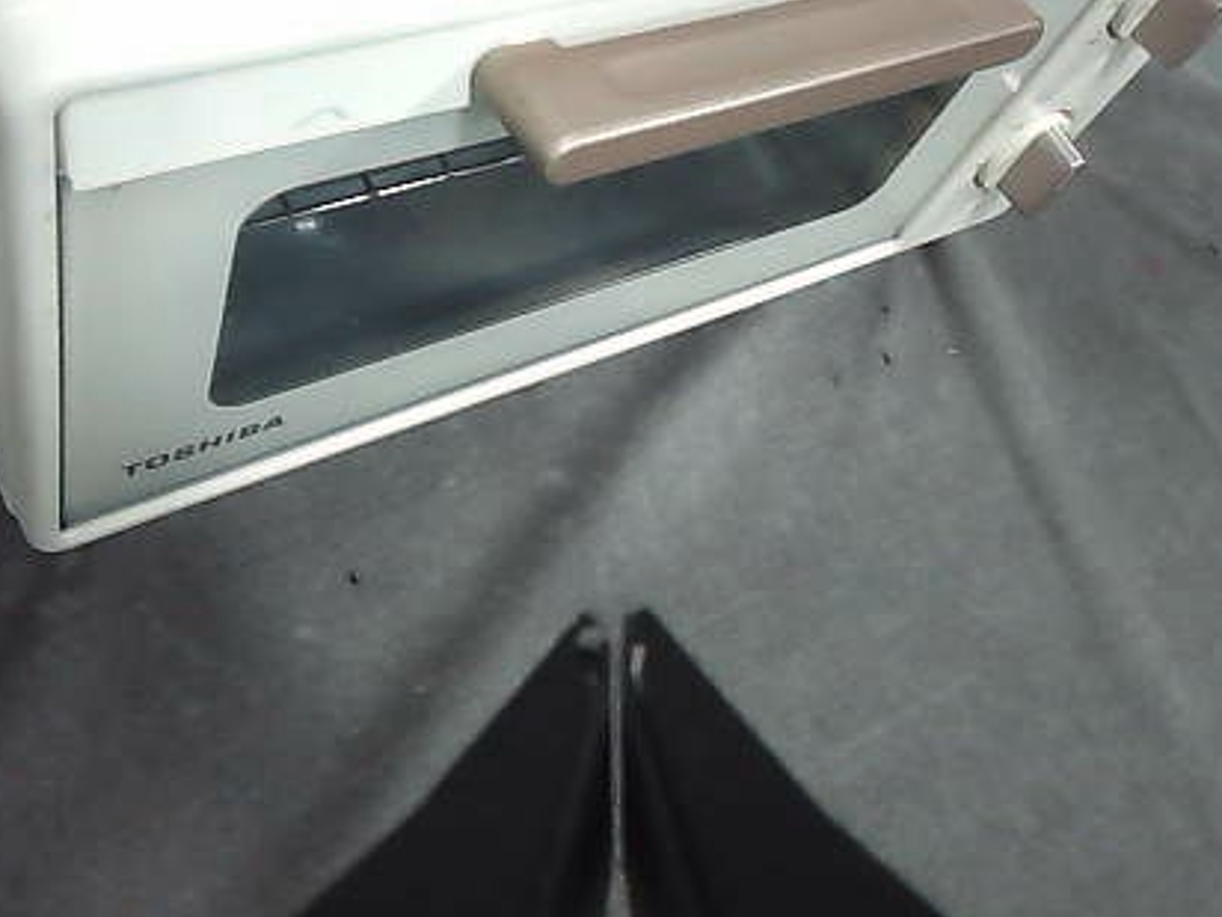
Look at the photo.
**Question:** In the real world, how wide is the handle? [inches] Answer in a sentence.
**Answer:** The width across the handle works out to 1.0 inches.

